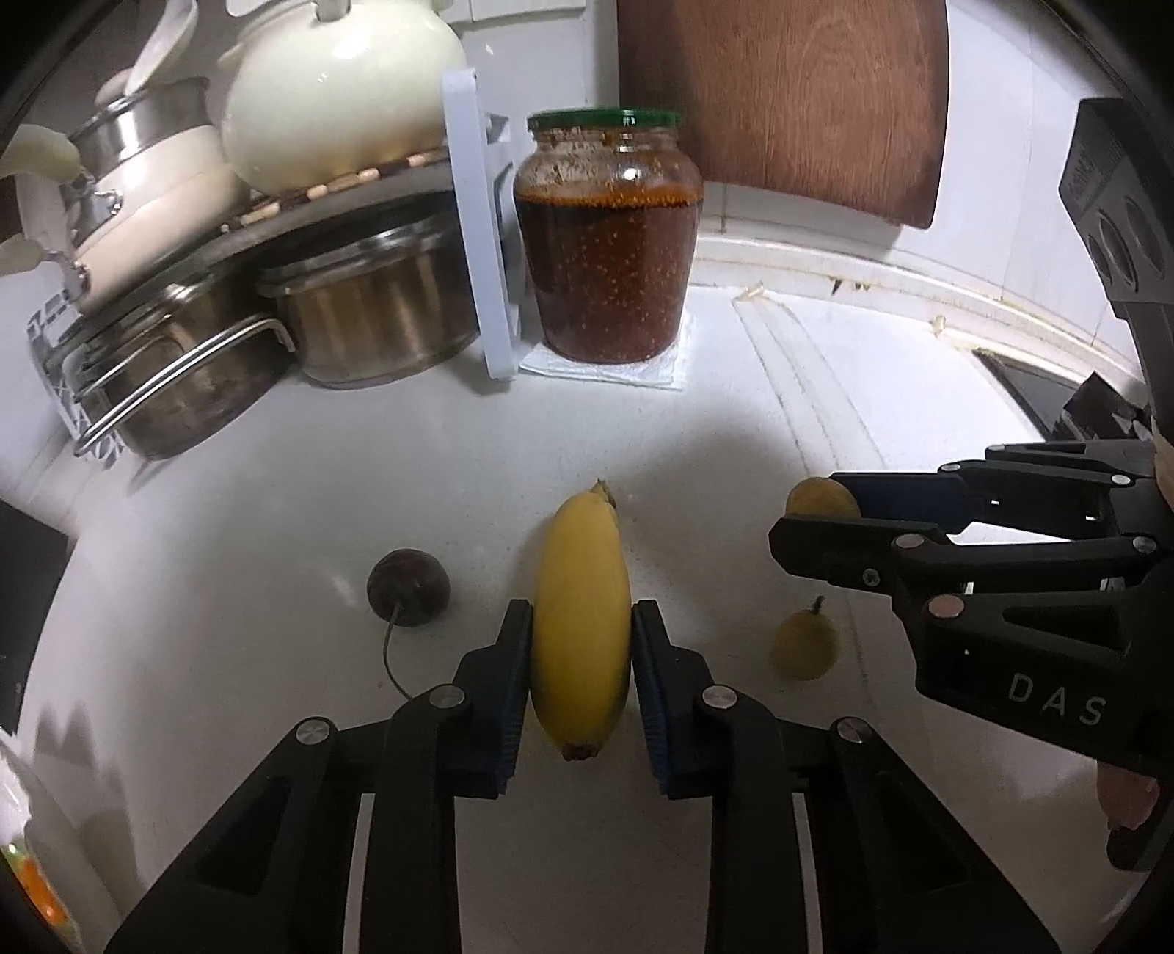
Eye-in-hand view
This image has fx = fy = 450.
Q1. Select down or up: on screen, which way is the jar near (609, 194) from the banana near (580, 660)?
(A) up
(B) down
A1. (A) up

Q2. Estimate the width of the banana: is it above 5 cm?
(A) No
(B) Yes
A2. (A) No

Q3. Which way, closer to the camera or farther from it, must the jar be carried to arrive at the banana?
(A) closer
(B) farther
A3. (A) closer

